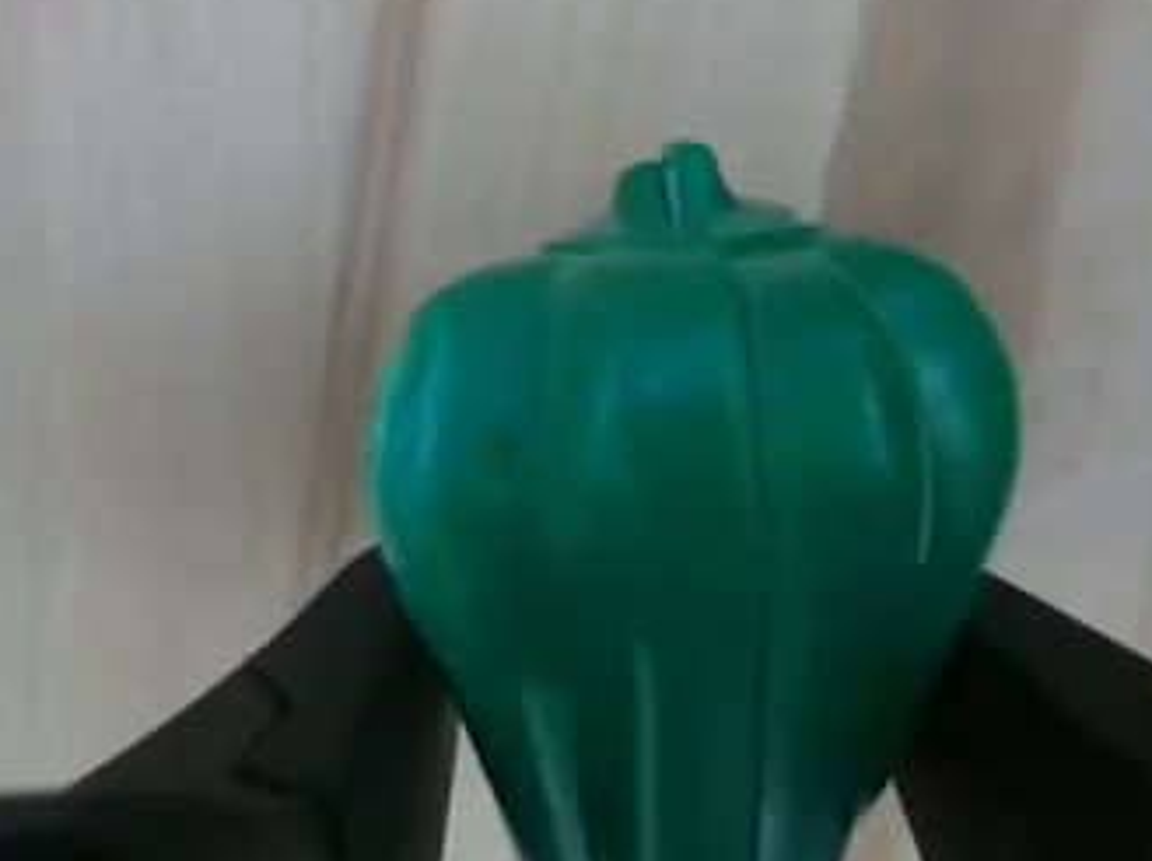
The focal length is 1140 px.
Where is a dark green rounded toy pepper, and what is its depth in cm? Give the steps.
Position in the image: (698, 446)
Edge pixels: (380, 401), (928, 675)
Apparent size = sqrt((928 - 380)^2 + (675 - 401)^2) = 613 px
True size ≈ 4.6 cm
Depth = focal length * true size / apparent size = 1140 * 4.6 / 613 = 8.6 cm
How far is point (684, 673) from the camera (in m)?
0.085
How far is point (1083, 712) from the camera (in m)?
0.070
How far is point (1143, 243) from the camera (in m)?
0.123
